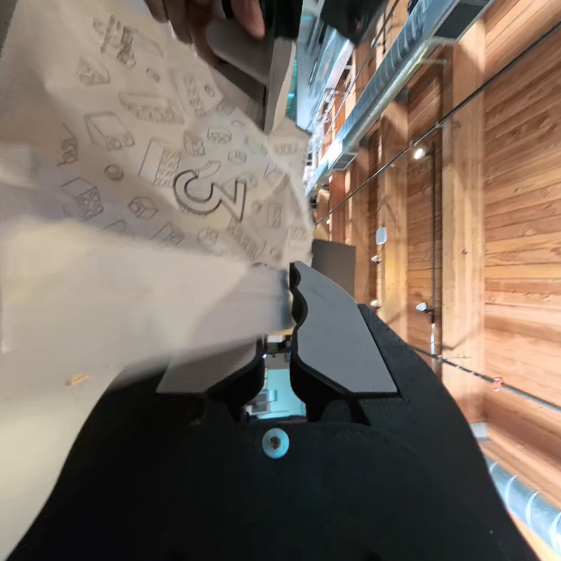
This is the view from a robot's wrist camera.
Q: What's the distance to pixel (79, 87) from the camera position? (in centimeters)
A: 7.3
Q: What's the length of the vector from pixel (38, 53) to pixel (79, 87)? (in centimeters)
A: 1.1
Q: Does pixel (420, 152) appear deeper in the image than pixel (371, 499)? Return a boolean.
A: True
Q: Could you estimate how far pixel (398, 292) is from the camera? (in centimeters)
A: 371.0
